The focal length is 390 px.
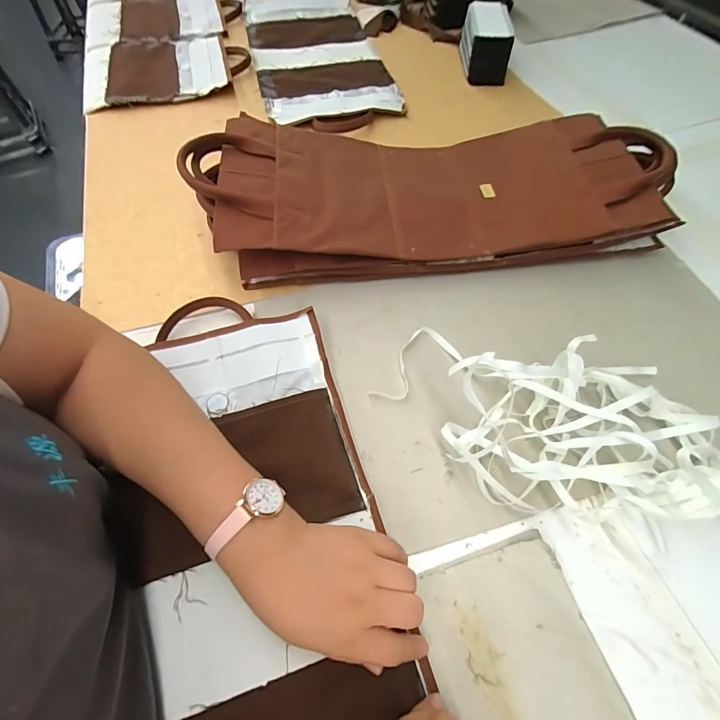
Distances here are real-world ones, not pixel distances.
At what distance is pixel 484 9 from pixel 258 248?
75.9cm

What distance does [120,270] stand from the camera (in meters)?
0.481

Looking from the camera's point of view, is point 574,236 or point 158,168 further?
point 158,168

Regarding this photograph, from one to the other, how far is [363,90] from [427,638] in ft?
2.661

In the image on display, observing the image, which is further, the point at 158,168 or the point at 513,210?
the point at 158,168

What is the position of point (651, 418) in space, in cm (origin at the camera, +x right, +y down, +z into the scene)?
(28.1, 5.6, 37.3)

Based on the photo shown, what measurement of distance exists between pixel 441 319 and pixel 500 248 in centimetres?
11.3

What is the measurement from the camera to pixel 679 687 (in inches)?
11.14

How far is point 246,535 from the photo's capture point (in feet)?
0.850

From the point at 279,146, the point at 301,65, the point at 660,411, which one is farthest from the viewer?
the point at 301,65

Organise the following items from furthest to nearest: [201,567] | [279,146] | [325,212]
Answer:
1. [279,146]
2. [325,212]
3. [201,567]

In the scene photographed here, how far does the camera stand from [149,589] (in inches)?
11.82

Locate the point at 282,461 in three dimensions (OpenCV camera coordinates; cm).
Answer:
(-6.9, 9.0, 34.6)

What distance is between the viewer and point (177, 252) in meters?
0.505

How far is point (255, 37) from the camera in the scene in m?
0.850

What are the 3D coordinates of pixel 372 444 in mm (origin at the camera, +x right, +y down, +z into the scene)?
(12, 82, 373)

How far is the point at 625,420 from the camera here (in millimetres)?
327

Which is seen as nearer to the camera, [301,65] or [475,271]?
[475,271]

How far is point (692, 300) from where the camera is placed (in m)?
0.476

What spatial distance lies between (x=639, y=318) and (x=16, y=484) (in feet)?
1.934

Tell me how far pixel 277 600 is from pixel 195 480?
0.096 meters

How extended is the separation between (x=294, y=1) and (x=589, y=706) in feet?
4.213

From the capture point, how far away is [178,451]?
0.267 meters
